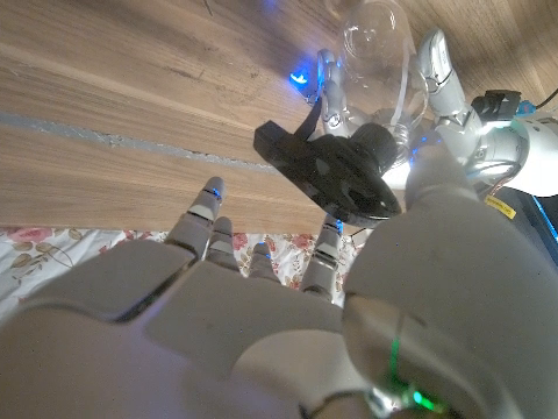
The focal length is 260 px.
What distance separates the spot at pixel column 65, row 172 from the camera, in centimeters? 37.6 cm
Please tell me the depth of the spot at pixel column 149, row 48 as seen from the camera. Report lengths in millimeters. 258 mm
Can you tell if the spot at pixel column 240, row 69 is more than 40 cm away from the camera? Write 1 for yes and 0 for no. 0
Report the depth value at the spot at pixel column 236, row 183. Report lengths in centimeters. 48.1 cm
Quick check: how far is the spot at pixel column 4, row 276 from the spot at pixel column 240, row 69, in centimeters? 46.6 cm
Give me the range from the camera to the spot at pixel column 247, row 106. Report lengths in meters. 0.336 m
